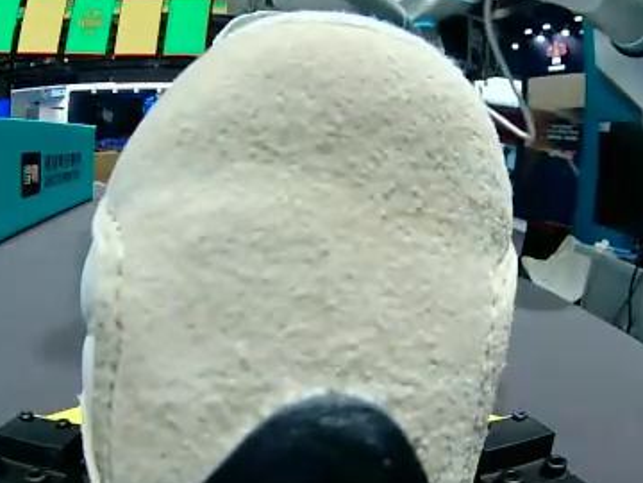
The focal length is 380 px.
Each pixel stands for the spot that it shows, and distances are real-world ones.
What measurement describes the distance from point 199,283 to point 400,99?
40mm

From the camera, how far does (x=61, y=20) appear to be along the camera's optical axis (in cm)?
337.7

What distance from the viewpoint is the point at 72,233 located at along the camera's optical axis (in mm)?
380

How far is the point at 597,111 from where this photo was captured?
1832 millimetres

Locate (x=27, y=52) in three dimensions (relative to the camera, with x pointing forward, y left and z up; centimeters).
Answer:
(332.6, 370.0, 254.8)

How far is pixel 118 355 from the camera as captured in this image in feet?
0.148

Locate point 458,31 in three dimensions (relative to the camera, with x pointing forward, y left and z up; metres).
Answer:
(2.385, -1.044, 1.570)

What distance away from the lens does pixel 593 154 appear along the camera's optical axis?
1.913 meters

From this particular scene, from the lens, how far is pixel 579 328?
27.2 cm

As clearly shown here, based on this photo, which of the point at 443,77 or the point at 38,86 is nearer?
the point at 443,77

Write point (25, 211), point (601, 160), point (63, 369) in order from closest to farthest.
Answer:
point (63, 369), point (25, 211), point (601, 160)

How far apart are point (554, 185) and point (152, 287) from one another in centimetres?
389.8

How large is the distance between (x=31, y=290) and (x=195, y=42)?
4808 millimetres

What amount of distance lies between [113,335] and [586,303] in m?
1.250

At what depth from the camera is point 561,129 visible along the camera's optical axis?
2875 mm

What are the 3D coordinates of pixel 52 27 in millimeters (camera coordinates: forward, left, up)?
(3361, 3347, 2846)

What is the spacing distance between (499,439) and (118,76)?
4997 mm

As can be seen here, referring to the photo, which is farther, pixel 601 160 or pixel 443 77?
pixel 601 160

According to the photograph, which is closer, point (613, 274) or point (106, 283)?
point (106, 283)

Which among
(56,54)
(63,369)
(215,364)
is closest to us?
(215,364)

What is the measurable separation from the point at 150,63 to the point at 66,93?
114.6cm

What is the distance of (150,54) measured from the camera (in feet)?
12.872

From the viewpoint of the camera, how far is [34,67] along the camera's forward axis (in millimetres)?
3425
